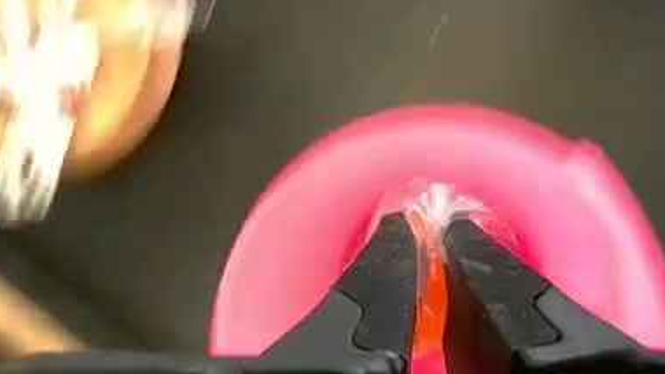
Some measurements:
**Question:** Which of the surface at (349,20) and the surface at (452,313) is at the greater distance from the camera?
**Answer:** the surface at (349,20)

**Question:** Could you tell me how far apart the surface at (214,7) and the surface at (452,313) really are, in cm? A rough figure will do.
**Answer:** about 30 centimeters

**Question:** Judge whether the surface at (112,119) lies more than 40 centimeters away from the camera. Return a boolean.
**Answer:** false

